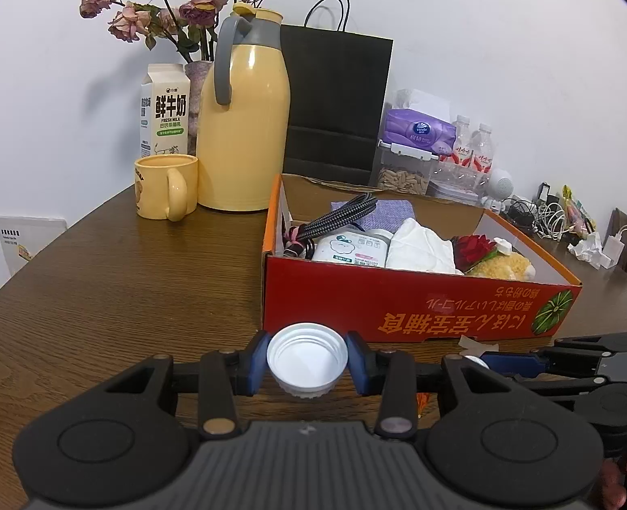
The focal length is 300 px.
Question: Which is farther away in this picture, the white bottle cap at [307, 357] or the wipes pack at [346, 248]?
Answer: the wipes pack

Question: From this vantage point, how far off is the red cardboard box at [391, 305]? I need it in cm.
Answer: about 20.9 cm

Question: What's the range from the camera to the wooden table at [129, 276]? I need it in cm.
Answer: about 26.0 cm

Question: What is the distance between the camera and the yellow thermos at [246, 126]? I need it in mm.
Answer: about 383 mm

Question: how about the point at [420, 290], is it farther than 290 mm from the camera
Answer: no

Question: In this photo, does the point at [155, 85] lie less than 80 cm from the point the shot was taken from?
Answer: yes

